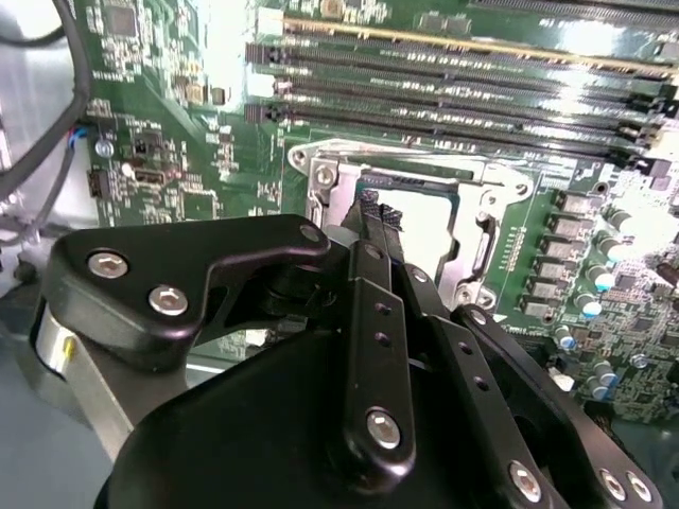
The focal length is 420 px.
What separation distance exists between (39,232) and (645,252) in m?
0.301

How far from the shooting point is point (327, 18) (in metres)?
0.154

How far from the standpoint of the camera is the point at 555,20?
0.479ft

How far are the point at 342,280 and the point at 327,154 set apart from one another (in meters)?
0.082

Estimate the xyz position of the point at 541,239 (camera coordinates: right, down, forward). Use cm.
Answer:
(8.9, -0.6, 18.4)

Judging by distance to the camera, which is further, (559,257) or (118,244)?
(559,257)

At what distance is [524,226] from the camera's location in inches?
7.17

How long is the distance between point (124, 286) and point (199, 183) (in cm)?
12.8

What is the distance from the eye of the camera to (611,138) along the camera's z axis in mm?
160

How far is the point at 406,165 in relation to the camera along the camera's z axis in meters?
0.173

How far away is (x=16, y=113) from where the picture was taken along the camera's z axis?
0.651 feet

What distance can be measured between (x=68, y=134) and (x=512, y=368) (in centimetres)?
17.9

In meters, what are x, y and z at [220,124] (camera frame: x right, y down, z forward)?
(-0.049, -0.054, 0.177)

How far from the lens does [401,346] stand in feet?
0.272

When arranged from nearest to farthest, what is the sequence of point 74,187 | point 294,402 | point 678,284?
point 294,402
point 678,284
point 74,187

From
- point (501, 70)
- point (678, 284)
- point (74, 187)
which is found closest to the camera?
point (501, 70)

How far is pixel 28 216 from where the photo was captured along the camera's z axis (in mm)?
223

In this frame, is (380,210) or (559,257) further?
(559,257)

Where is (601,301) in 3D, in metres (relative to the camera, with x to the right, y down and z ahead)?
(0.123, 0.023, 0.194)

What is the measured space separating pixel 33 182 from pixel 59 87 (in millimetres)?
55

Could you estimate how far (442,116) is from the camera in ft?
0.537

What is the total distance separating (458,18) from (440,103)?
0.029 meters
